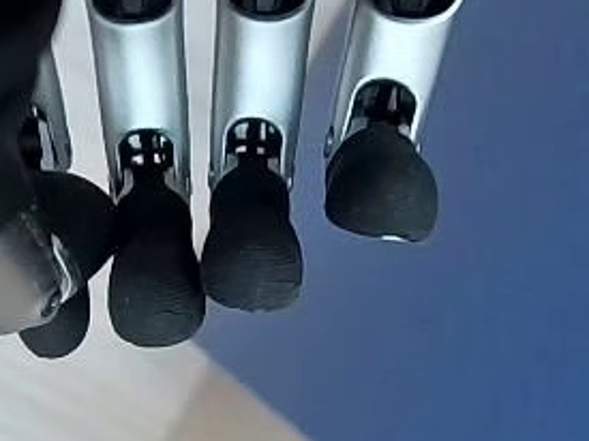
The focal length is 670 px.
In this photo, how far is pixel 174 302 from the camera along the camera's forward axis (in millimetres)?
113

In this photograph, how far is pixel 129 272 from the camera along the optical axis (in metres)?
0.113

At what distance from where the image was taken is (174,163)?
13.8 centimetres

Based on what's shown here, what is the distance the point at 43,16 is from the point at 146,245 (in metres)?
0.061

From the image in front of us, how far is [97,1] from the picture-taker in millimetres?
121

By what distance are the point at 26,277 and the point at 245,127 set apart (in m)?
0.067

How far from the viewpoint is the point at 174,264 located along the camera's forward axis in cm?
11.7

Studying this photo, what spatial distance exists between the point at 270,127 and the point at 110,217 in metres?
0.038

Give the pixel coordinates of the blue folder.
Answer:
(583, 285)

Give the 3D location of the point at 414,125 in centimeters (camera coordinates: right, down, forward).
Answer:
(2.2, -1.8, 14.6)

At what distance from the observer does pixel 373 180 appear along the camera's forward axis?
126 mm

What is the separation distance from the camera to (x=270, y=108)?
5.47 inches

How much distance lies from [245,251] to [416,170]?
3.5 cm

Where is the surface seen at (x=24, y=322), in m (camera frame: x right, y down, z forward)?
(-0.039, 0.015, 0.093)

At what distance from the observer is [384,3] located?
12.9 centimetres
